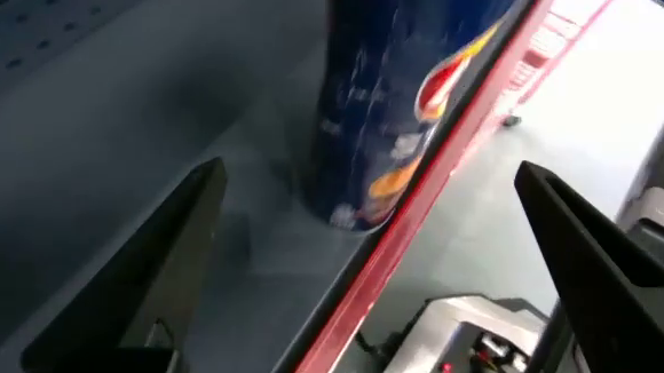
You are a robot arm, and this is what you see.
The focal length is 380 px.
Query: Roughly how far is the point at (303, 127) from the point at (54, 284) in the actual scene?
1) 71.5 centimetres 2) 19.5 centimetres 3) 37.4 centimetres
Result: 2
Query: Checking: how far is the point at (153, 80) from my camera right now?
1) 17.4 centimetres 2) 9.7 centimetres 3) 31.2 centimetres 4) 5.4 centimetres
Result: 3
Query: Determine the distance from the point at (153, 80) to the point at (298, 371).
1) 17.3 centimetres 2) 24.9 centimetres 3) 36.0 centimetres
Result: 2
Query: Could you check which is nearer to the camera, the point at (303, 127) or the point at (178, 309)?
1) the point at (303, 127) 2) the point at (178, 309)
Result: 2
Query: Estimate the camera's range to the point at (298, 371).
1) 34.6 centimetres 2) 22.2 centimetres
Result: 2
